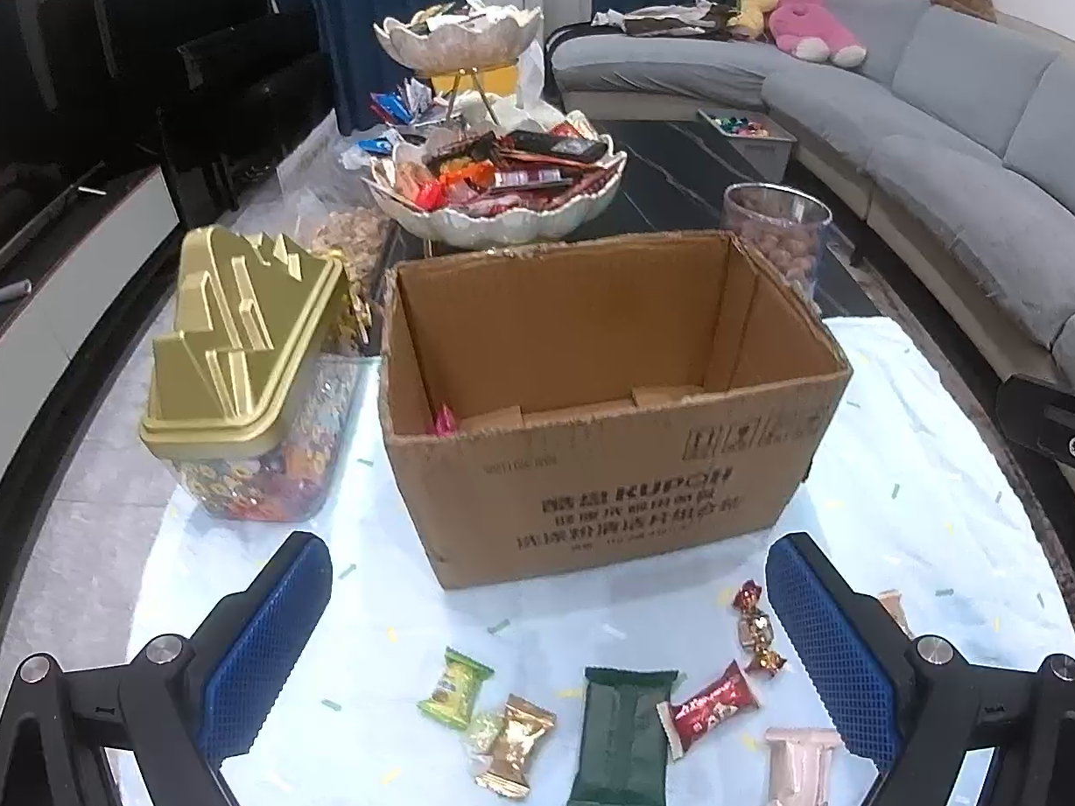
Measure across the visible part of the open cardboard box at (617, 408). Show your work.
Physical size ≈ 20.3 cm
Edge pixels: (593, 241), (640, 557)
Size in the image = sqrt((640 - 593)^2 + (557 - 241)^2) = 319 px
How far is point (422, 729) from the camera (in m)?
0.258
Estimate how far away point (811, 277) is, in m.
0.415
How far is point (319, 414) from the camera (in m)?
0.374
